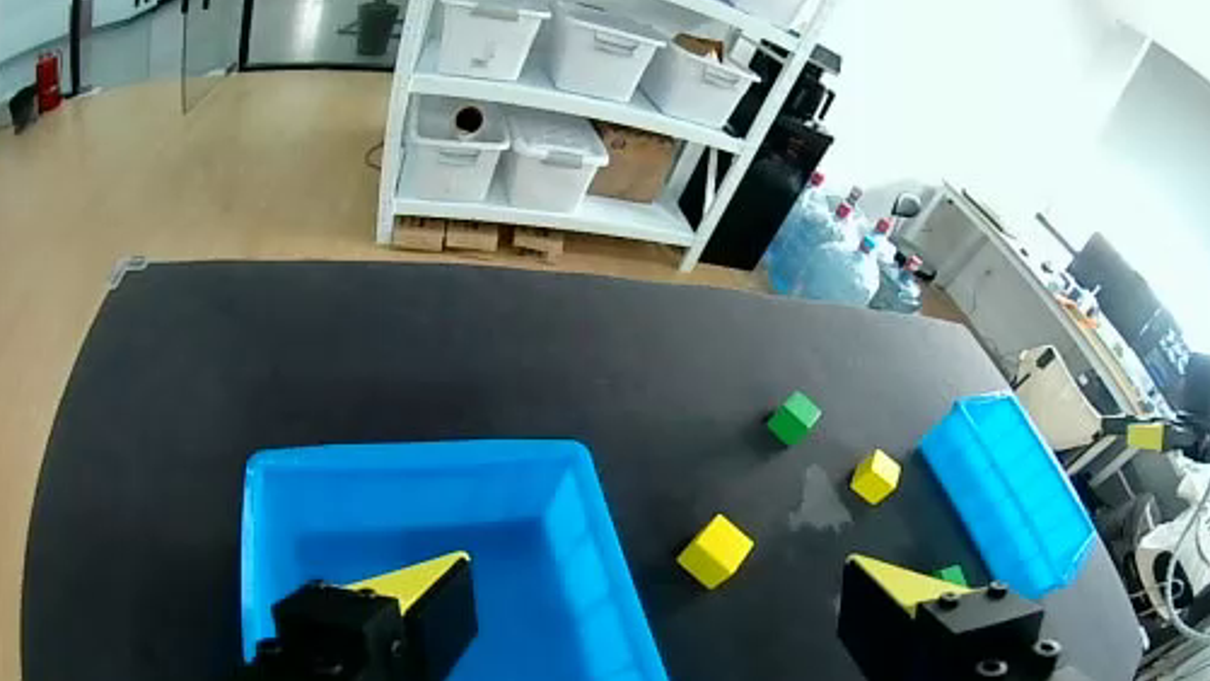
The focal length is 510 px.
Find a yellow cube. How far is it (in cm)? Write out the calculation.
Location: (720, 546)
Edge pixels: (695, 575), (738, 529)
Size in pixels = sqrt((738 - 695)^2 + (575 - 529)^2) = 63 px
Actual size ≈ 3.9 cm
Depth = focal length * actual size / size in pixels = 510 * 3.9 / 63 = 31.6 cm
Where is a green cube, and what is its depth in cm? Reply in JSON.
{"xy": [795, 416], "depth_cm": 40.5}
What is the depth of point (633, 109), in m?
1.32
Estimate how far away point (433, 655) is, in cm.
8.2
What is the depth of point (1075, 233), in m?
2.51
